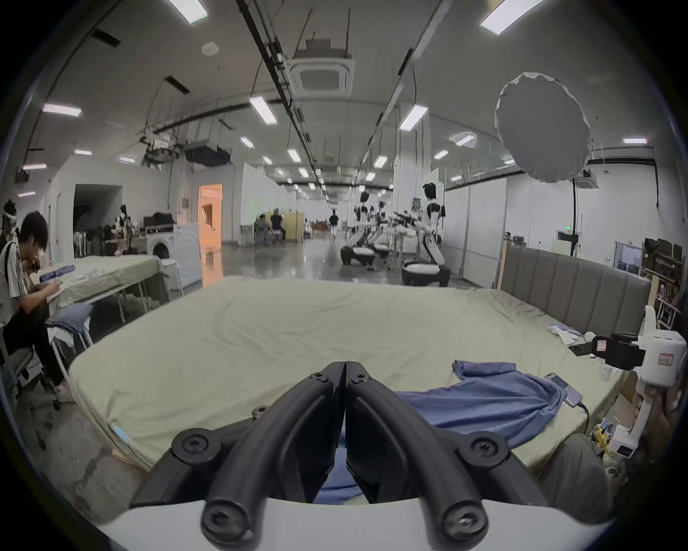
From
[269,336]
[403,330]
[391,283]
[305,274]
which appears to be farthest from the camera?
[305,274]

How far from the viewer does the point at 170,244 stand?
1864mm

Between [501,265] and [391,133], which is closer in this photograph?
[501,265]

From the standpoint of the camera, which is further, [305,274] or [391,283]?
[305,274]

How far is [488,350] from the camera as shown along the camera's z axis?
20.52 inches

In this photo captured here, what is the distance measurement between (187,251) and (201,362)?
2506 mm

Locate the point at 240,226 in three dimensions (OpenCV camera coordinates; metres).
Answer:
(-3.747, -1.765, 6.626)

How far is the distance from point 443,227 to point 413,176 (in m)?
2.640

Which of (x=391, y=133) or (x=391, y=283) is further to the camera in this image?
(x=391, y=133)

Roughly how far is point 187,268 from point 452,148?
9968 millimetres

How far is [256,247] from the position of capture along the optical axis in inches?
258.56

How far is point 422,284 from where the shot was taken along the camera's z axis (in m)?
2.753

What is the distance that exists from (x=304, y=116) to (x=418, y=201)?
5.426 meters

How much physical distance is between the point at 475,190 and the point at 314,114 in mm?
6564

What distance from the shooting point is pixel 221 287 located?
985mm

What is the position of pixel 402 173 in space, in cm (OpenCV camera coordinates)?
(187.9, -326.2, 586.0)

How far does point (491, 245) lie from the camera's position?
260.0cm

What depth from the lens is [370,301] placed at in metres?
0.936

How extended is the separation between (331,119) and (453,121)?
464.9cm

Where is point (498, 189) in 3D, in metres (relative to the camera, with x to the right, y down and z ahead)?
(2.330, -1.299, 2.324)

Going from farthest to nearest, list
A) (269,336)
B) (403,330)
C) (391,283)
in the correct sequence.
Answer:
1. (391,283)
2. (403,330)
3. (269,336)

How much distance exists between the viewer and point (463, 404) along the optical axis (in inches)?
12.73

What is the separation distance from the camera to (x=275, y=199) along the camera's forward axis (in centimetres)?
797.8
